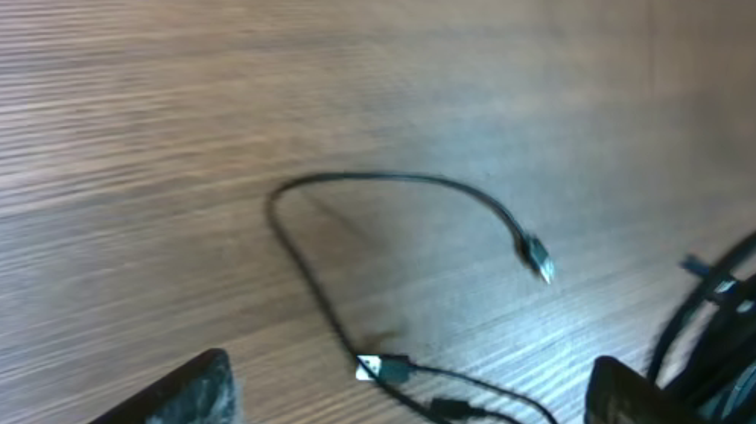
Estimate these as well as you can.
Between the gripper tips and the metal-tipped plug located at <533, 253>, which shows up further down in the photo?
In the photo, the gripper tips appear further down.
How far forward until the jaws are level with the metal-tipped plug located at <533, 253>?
That'd be 206 millimeters.
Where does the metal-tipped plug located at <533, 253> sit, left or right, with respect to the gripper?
Right, as far as I can tell.
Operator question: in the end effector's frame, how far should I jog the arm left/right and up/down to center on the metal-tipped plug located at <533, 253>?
It's 76 millimeters right and 100 millimeters down.
